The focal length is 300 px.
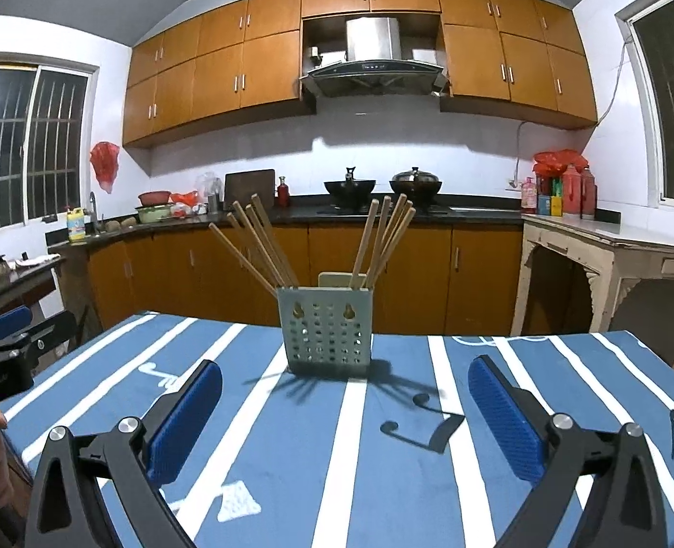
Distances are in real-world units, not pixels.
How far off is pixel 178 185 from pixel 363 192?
1.684 meters

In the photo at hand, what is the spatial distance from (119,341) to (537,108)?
7.460 ft

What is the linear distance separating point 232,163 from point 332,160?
81.5cm

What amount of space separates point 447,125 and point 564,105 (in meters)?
0.885

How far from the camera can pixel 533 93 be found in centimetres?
130.5

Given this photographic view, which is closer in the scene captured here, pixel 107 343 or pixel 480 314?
pixel 107 343

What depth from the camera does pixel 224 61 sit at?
1580 mm

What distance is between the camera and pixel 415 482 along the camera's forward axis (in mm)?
240

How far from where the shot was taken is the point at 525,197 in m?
1.757

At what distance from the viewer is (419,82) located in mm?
1572

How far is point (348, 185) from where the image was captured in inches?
64.75

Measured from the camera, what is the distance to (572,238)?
2.787 feet

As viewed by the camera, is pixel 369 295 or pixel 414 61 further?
pixel 414 61

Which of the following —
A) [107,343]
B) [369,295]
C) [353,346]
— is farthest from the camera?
[107,343]

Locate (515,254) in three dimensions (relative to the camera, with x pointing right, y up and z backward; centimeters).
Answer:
(96.8, 10.9, -141.3)

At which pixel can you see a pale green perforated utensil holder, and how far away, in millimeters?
(328,331), 415 millimeters

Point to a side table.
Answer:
(612, 270)

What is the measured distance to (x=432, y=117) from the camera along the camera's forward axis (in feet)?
5.958

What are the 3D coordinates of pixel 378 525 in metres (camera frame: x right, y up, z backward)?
(0.035, -0.225, -0.193)
